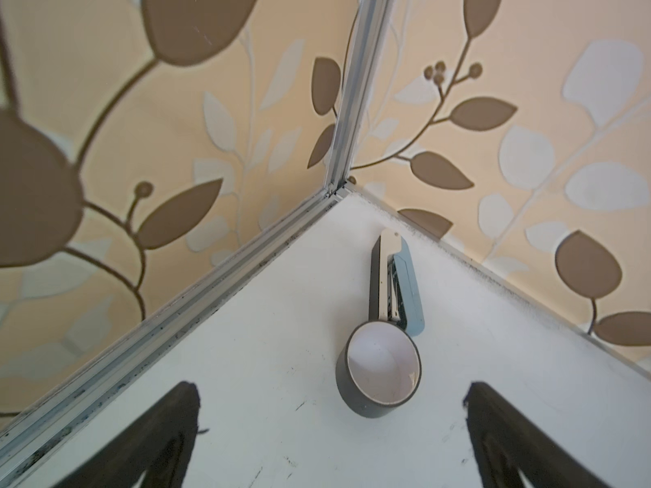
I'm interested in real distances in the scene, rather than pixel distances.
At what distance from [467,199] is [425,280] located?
15.1 cm

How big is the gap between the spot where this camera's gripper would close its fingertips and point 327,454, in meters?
0.228

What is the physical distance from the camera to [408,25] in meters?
0.383

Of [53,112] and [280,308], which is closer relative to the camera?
[53,112]

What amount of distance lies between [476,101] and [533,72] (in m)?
0.067

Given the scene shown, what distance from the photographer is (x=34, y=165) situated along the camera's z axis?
19.0cm

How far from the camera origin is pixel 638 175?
0.316m

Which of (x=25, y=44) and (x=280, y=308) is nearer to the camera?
(x=25, y=44)

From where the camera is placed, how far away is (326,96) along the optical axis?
428 millimetres

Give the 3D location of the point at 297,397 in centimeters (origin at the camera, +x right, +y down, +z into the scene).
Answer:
(-3.0, 15.6, 29.7)

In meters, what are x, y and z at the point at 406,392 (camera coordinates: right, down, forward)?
(0.084, 0.143, 0.279)

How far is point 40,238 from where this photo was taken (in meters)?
0.215

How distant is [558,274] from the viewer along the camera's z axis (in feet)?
1.396

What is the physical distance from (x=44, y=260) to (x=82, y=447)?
0.509ft

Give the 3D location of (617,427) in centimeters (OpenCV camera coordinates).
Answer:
(37.0, 21.7, 33.1)

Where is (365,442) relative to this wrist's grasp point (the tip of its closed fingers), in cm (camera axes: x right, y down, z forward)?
(4.0, 14.2, 18.8)

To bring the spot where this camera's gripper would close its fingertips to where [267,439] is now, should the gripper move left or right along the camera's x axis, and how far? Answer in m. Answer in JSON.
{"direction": "left", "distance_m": 0.059}

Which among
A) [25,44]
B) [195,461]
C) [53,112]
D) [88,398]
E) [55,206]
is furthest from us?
[88,398]

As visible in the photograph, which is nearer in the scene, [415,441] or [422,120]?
[415,441]

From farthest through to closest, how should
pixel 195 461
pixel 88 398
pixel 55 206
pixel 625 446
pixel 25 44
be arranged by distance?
pixel 625 446 → pixel 88 398 → pixel 195 461 → pixel 55 206 → pixel 25 44

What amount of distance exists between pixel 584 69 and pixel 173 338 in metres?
0.560

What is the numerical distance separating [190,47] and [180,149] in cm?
8.3

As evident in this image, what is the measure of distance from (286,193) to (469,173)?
30.6cm

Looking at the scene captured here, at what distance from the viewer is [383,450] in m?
0.279

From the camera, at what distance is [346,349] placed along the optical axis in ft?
0.941

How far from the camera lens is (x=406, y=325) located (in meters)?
0.338

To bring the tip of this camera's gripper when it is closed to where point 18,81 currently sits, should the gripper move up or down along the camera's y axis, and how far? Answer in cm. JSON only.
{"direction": "up", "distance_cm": 13.9}
